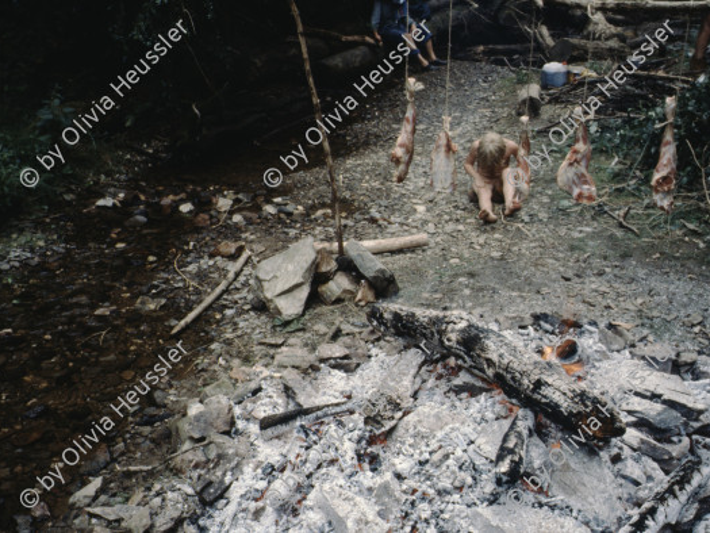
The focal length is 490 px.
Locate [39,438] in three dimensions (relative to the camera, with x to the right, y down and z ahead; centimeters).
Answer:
(-220, 121, 342)

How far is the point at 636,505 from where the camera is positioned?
2678 mm

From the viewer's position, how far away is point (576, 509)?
268 centimetres

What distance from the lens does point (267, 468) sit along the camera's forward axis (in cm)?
295

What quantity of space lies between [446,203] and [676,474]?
3.79 metres

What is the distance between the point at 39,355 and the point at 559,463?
406cm

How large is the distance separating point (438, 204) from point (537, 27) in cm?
654

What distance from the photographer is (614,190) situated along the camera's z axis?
5702 millimetres

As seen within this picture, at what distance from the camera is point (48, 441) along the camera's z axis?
3403 millimetres

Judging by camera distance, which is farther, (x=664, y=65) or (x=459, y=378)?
(x=664, y=65)

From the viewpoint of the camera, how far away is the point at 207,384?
374 cm

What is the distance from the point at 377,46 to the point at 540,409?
8.69 metres

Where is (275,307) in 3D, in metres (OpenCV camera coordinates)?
(-0.70, 0.36, 4.32)

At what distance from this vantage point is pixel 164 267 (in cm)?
520

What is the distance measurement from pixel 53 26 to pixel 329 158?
5753 mm

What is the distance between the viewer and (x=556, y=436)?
2921mm

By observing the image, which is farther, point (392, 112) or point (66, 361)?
point (392, 112)

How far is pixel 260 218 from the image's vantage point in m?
5.94

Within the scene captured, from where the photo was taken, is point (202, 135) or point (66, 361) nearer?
point (66, 361)

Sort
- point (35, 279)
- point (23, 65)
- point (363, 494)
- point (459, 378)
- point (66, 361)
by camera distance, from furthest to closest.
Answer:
point (23, 65) → point (35, 279) → point (66, 361) → point (459, 378) → point (363, 494)

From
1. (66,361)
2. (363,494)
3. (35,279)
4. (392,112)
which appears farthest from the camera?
(392,112)

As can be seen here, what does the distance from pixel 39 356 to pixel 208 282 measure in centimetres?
156

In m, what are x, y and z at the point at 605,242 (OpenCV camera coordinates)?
(2.49, -0.24, 4.95)
